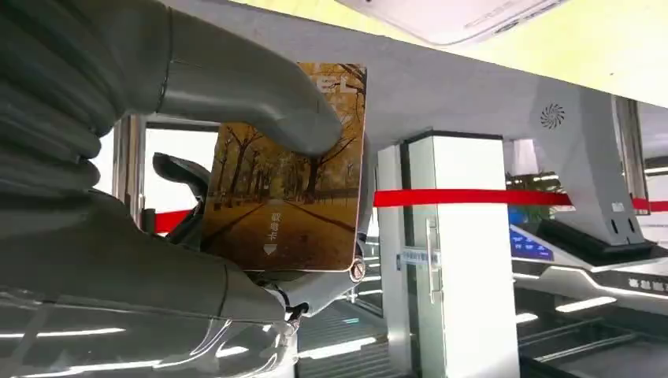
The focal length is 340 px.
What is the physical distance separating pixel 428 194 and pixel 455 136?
2696 mm

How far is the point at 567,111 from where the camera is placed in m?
1.20

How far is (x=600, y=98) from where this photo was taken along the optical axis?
3.951 feet

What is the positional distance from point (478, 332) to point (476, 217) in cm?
112.2

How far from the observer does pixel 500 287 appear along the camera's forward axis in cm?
348.1

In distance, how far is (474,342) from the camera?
129.00 inches

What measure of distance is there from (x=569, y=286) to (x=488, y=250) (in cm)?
529.0

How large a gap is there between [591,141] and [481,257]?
2476mm

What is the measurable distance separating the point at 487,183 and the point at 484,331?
1.50 metres

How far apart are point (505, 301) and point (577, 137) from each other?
2824 millimetres

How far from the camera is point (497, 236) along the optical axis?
11.626 feet

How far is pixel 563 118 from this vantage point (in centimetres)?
121.2

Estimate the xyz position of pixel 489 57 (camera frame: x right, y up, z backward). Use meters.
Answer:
(0.108, 0.094, -0.235)

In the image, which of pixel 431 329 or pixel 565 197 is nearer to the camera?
pixel 565 197

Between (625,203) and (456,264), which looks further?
(456,264)

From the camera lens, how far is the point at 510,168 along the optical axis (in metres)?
3.96

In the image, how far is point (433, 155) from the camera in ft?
10.97

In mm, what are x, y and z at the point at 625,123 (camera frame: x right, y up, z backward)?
(1329, 313, -1540)

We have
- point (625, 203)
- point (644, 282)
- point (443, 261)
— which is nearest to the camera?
point (625, 203)

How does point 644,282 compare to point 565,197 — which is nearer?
point 565,197

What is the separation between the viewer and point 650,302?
5.92m

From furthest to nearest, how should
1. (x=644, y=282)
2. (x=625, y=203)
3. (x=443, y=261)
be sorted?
(x=644, y=282) → (x=443, y=261) → (x=625, y=203)

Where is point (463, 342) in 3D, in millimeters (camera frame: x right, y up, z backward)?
(1225, -1427, -3216)
